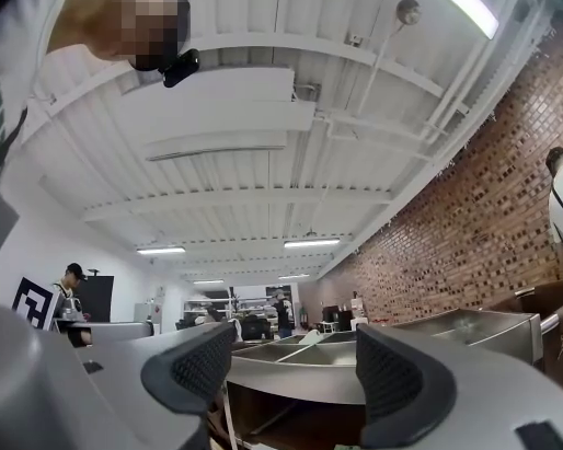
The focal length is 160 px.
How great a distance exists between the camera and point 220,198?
2330 millimetres

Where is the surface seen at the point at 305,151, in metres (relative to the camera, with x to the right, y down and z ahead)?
(0.274, -0.892, 1.914)

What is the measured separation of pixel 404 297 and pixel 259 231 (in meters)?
3.080

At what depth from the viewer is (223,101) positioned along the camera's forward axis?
3.535 feet

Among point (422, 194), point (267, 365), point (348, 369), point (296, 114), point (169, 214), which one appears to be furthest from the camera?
point (169, 214)

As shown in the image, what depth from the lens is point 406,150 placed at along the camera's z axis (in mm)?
1467

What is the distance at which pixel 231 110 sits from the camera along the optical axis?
3.749ft

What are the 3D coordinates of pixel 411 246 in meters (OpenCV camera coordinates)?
(1.987, 0.307, 2.091)

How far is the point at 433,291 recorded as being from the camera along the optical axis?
1602mm

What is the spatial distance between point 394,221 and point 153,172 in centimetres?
375.1

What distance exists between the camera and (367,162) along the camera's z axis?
6.784 ft

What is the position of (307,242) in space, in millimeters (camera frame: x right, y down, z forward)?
(517, 351, 3270)

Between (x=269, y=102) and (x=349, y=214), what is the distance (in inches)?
104.80

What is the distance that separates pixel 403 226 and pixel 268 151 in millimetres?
2325

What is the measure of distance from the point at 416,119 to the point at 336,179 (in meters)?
1.320

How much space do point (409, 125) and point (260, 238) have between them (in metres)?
3.478

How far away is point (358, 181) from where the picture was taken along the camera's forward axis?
2.408m

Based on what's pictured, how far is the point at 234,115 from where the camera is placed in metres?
1.185

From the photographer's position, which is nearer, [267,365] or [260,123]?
[267,365]

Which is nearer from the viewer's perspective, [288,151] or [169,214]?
[288,151]

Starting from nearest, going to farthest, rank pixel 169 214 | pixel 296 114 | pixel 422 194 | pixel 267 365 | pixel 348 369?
1. pixel 348 369
2. pixel 267 365
3. pixel 296 114
4. pixel 422 194
5. pixel 169 214

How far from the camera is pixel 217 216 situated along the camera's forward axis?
9.671ft
